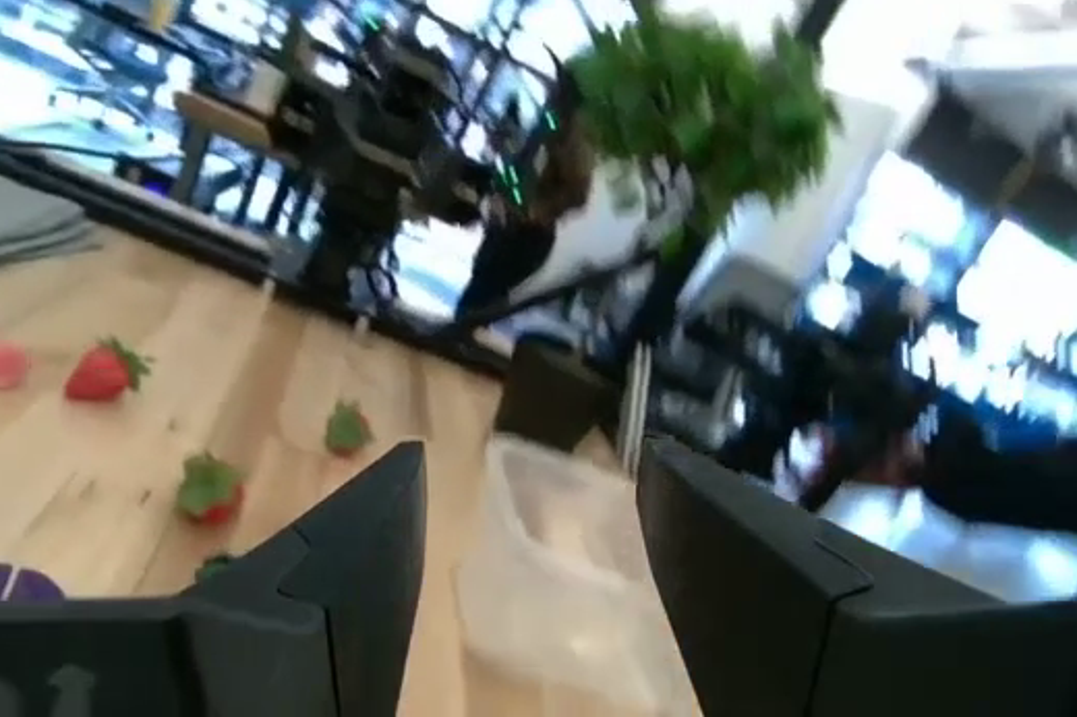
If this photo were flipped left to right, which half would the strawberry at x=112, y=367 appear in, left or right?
right
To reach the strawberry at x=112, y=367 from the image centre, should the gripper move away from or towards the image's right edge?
away from
